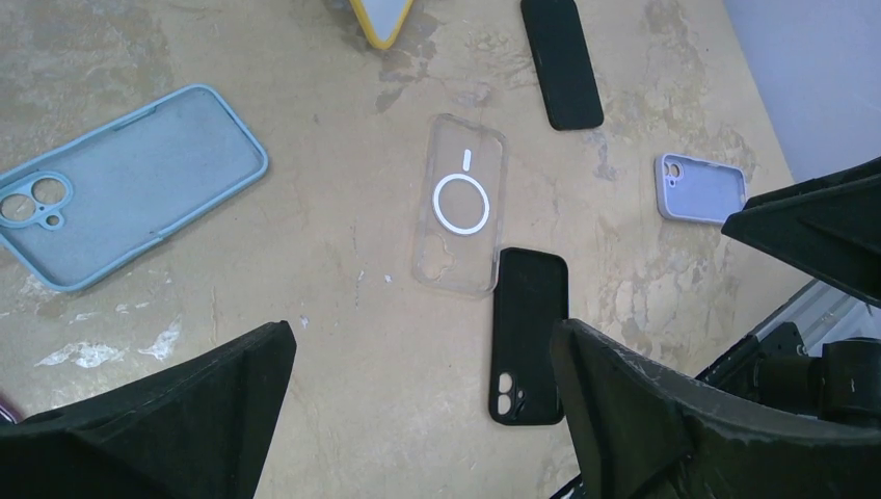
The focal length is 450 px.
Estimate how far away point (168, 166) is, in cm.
29.6
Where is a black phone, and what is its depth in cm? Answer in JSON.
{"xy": [552, 67], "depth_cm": 45.8}
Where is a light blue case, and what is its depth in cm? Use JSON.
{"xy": [157, 166], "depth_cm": 29.3}
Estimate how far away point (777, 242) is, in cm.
24.3
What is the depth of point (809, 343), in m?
0.582
